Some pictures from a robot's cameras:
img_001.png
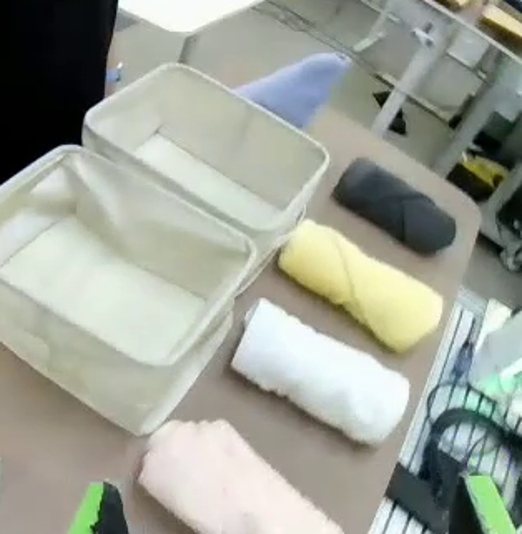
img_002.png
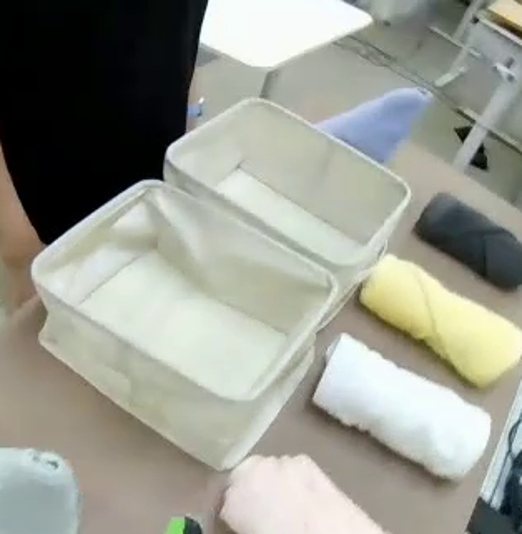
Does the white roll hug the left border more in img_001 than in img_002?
yes
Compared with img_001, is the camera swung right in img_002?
no
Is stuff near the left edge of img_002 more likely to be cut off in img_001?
yes
